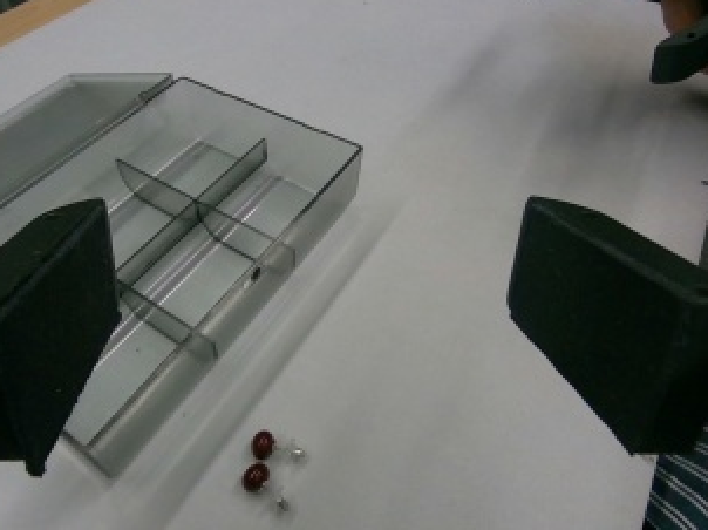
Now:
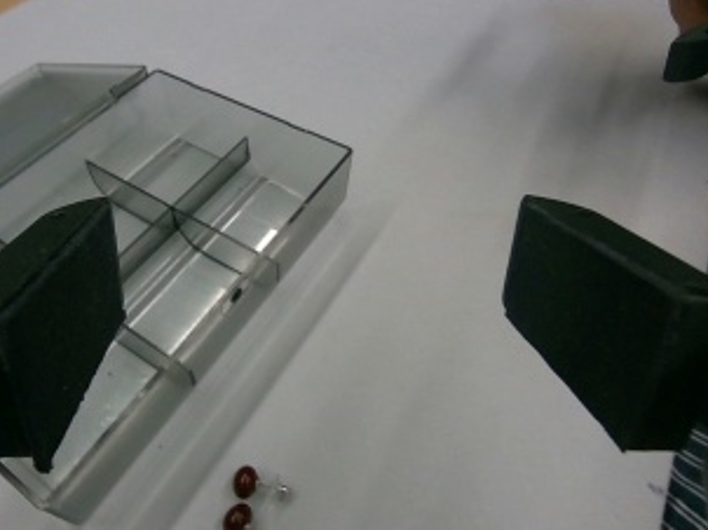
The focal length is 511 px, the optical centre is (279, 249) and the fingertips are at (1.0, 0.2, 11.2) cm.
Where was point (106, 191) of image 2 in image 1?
[134, 187]
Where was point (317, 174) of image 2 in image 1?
[329, 171]
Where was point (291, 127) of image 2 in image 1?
[306, 128]
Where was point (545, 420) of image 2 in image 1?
[545, 399]
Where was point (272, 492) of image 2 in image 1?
[288, 455]
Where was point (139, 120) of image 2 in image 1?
[165, 123]
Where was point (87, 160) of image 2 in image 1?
[118, 158]
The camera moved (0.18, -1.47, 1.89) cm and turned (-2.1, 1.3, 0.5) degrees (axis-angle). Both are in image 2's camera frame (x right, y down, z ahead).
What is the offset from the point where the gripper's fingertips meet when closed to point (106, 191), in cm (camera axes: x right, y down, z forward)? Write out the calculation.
Match in image 1: (134, 187)
Lens distortion: small
With the camera's turn undone = (134, 187) rotated by (2.1, -1.3, -0.5) degrees = (120, 169)
Parallax in y = 169 - 191 = -22 px
Pixels from centre = 169 - 249 = -80 px
Depth = (focal length * move down - pixels from centre * move ahead) / parallax = (511 * (-1.47) - (-80) * 1.89) / (-22) = (-751.17 - (-151.2)) / (-22) = -599.97 / (-22) = 27.3 cm
Right of the camera = (x - centre x) * depth / focal length = (106 - 279) * 27.3 / 511 = -9.2 cm
Down from the camera = (y - centre y) * depth / focal length = (191 - 249) * 27.3 / 511 = -3.1 cm
From the fingertips = (right, down, depth) - fingertips = (-9.2, -3.1, 27.3) - (1.0, 0.2, 11.2) = (-10.2, -3.3, 16.1) cm
If I closed now, would that point be between the fingertips? no
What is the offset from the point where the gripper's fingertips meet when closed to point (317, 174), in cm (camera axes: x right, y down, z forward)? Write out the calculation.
Match in image 1: (329, 171)
Lens distortion: small
With the camera's turn undone = (329, 171) rotated by (2.1, -1.3, -0.5) degrees = (317, 152)
Parallax in y = 152 - 174 = -22 px
Pixels from centre = 152 - 249 = -97 px
Depth = (focal length * move down - pixels from centre * move ahead) / parallax = (511 * (-1.47) - (-97) * 1.89) / (-22) = (-751.17 - (-183.33)) / (-22) = -567.84 / (-22) = 25.8 cm
Right of the camera = (x - centre x) * depth / focal length = (317 - 279) * 25.8 / 511 = 1.9 cm
Down from the camera = (y - centre y) * depth / focal length = (174 - 249) * 25.8 / 511 = -3.8 cm
From the fingertips = (right, down, depth) - fingertips = (1.9, -3.8, 25.8) - (1.0, 0.2, 11.2) = (0.9, -4.0, 14.6) cm
If I closed now, would that point be between the fingertips? no
